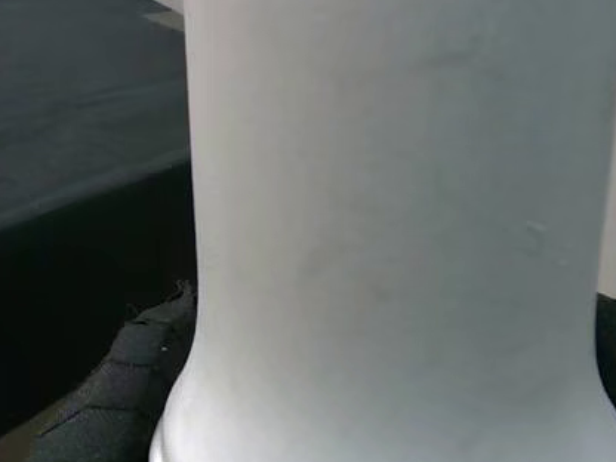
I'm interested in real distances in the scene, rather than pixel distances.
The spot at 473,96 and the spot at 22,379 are 30 cm apart.
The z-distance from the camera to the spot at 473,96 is 5 cm.
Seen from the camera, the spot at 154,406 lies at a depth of 7 cm.
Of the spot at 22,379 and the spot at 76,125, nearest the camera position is the spot at 22,379.
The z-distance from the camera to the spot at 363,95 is 5 cm.
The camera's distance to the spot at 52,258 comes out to 29 cm.
